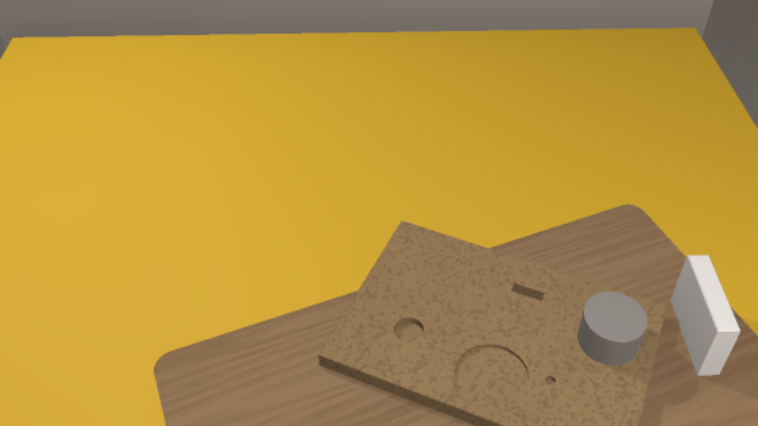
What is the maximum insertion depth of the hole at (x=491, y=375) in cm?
0.3 cm
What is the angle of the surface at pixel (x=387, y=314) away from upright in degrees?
90°
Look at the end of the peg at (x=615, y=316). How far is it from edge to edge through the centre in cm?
4.3 cm
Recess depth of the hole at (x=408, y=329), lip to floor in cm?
0.6 cm
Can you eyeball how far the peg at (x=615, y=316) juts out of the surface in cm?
2.7 cm
